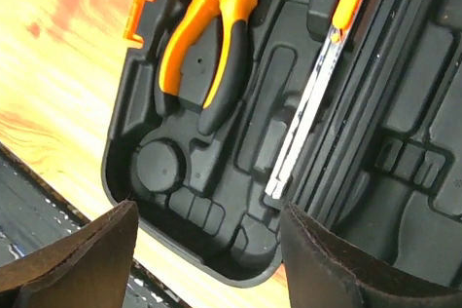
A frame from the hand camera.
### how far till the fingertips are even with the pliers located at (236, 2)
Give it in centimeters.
Depth-wise, along the approach, the pliers located at (236, 2) lies in front of the fingers by 13 centimeters.

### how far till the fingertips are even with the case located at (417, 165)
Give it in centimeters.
Depth-wise, along the approach, the case located at (417, 165) lies in front of the fingers by 4 centimeters.

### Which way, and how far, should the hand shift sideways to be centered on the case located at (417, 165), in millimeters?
Relative to the jaws, the side-to-side position of the case located at (417, 165) is 102 millimeters to the right.

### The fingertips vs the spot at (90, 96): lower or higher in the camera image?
The fingertips are lower in the camera image.

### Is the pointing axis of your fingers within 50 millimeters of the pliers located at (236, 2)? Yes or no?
Yes.

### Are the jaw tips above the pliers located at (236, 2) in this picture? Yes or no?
No.

